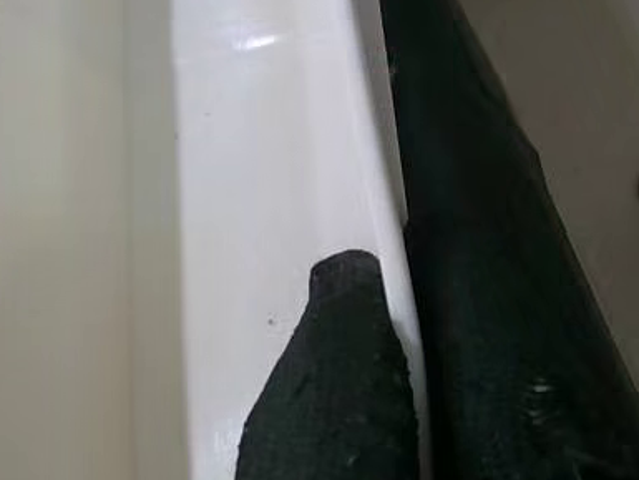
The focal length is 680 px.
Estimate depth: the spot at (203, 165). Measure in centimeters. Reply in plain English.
Roughly 16.1 cm from the viewpoint.
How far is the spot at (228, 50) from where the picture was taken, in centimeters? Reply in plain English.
The depth is 16.7 cm.
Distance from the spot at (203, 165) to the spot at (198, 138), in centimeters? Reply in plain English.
0.8 cm or so.
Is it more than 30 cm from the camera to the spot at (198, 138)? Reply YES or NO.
NO
